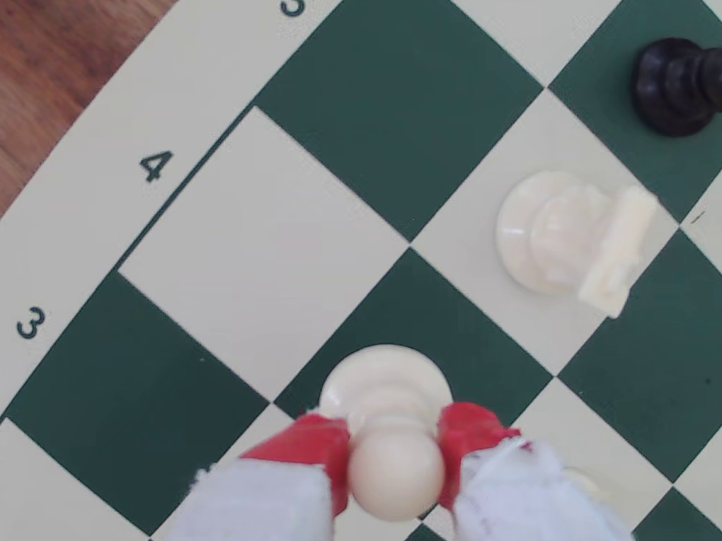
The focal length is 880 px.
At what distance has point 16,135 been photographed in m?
0.146

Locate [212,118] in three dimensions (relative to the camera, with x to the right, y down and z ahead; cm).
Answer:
(-2.6, -2.6, 14.8)

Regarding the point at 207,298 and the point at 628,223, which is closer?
the point at 628,223

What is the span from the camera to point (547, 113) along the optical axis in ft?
0.500

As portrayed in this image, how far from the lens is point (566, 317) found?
0.517 ft

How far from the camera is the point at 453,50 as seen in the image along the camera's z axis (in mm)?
150

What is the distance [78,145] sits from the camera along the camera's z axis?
0.146 meters

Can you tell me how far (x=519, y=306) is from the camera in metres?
0.156

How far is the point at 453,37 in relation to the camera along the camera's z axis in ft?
0.490

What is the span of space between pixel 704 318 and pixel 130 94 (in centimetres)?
11.6

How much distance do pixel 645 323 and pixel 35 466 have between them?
0.120 metres

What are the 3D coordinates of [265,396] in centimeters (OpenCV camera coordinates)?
(-1.7, 2.3, 15.5)

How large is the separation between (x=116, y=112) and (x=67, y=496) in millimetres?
73

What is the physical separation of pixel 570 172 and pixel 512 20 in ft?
0.097

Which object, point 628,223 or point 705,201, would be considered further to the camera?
point 705,201

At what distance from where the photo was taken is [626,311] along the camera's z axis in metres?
0.158

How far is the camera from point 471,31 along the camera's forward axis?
0.149 metres

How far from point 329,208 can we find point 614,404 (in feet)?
0.216

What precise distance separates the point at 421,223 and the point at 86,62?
0.067 meters

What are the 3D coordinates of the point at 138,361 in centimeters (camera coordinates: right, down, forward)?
(-4.0, 1.6, 15.2)

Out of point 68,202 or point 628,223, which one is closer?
point 628,223
